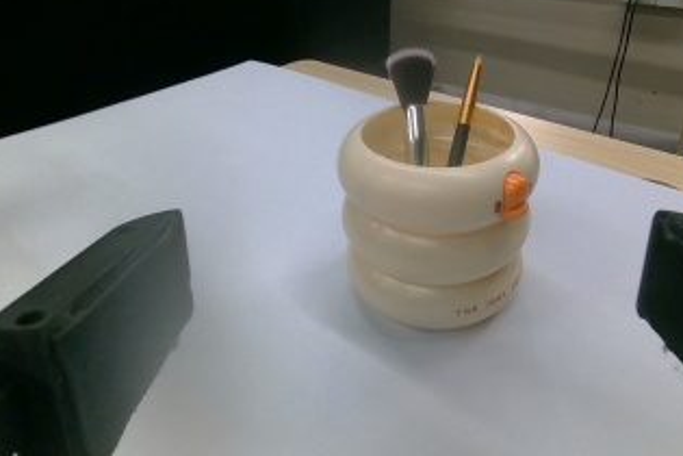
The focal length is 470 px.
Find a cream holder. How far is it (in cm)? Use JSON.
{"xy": [434, 218], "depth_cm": 21.3}
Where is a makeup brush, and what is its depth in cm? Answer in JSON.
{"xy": [408, 61], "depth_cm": 25.6}
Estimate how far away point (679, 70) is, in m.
1.290
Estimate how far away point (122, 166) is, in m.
0.433
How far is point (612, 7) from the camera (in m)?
1.315
